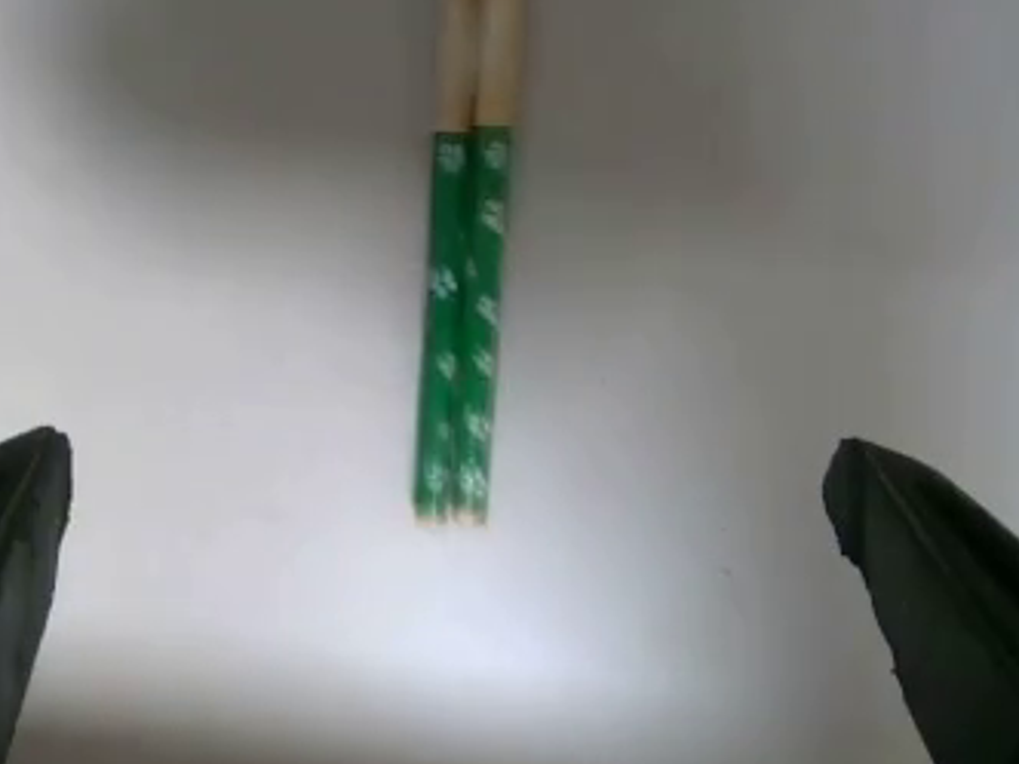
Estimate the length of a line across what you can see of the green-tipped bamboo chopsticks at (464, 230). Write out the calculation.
Actual size ≈ 1.5 cm
Opposite edges: (431, 228), (504, 233)
Size in pixels = √((504 - 431)² + (233 - 228)²) = 73 px
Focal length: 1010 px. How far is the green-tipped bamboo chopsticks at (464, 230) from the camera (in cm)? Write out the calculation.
Distance = focal length × actual size / size in pixels = 1010 × 1.5 / 73 = 20.8 cm
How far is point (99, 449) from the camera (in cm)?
22.2
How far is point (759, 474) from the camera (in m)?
0.207
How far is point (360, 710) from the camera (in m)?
0.234
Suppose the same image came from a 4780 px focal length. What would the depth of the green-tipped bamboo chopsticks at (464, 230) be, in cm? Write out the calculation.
Distance = focal length × actual size / size in pixels = 4780 × 1.5 / 73 = 98.2 cm
